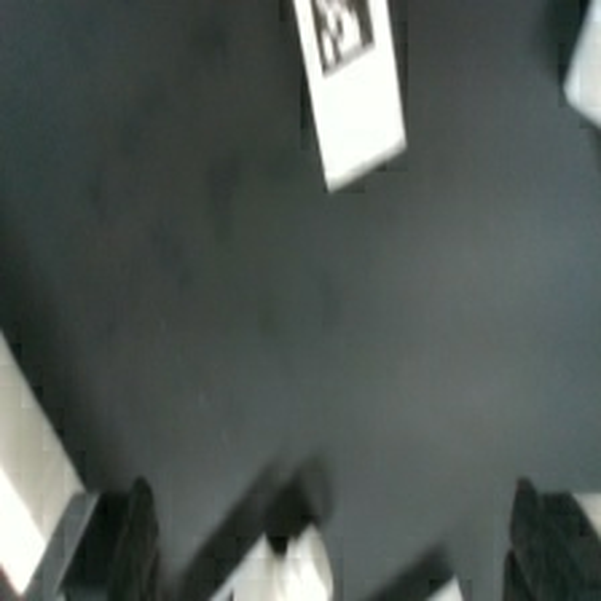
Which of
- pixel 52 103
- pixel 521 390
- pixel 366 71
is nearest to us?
pixel 366 71

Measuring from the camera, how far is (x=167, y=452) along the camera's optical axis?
0.212 meters

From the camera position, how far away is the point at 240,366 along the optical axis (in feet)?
0.670

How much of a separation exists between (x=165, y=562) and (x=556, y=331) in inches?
8.24

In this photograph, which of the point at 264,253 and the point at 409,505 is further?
the point at 409,505

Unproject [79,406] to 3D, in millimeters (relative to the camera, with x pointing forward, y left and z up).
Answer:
(205, 109, -30)

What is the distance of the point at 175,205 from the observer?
0.187 metres

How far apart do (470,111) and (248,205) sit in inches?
3.92

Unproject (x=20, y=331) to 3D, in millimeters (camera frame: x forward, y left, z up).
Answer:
(196, 131, -9)

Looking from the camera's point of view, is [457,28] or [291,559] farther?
[291,559]

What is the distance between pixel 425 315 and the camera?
7.99 inches

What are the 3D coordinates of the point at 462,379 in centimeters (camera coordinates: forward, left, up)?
(21.1, -7.8, -2.3)

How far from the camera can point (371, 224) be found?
192mm

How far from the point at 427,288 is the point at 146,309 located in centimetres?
13.2

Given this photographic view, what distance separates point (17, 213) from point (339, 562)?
0.182 metres

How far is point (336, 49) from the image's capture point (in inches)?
5.71

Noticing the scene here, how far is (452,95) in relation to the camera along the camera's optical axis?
0.182 meters

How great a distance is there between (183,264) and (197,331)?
0.019 m

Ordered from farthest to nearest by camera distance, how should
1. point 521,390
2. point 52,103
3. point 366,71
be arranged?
point 521,390 → point 52,103 → point 366,71

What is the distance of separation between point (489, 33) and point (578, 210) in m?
0.065

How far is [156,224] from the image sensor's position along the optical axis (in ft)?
0.618

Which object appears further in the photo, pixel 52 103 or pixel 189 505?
pixel 189 505

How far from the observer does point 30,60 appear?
172 mm
